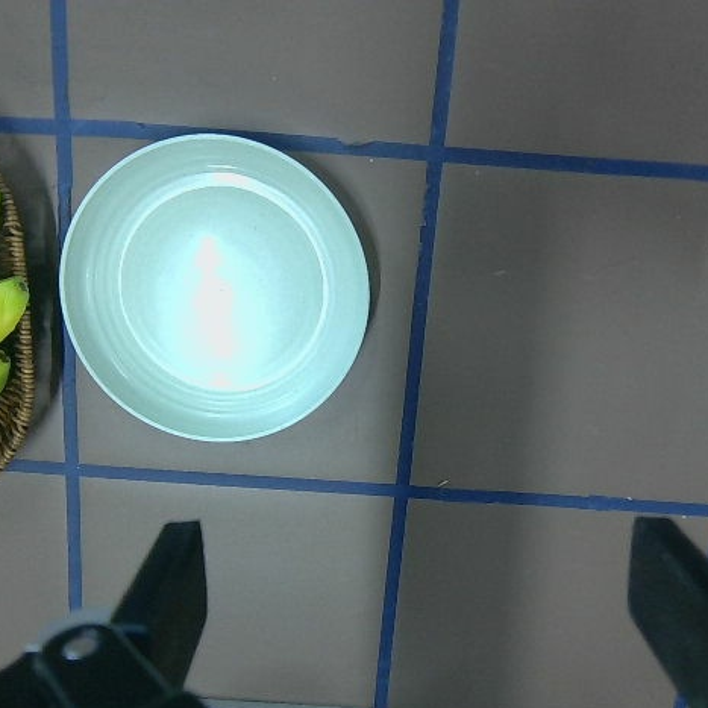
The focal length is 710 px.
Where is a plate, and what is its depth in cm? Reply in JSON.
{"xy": [217, 287], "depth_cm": 47.0}
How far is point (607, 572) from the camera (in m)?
0.54
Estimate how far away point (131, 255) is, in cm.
46.2
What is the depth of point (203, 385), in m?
0.48
